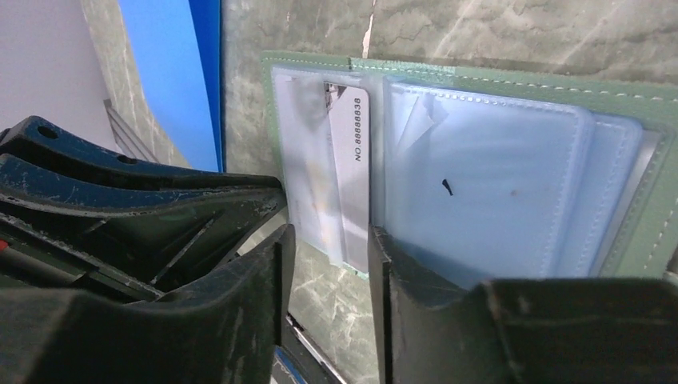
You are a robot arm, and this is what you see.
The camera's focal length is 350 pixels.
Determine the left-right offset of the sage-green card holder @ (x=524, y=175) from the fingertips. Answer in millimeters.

right 54 mm

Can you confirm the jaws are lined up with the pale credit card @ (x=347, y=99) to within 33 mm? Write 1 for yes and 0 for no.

0

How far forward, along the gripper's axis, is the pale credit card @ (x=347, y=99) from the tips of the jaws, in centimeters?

approximately 3.0 cm

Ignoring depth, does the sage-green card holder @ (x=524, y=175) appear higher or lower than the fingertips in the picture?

higher

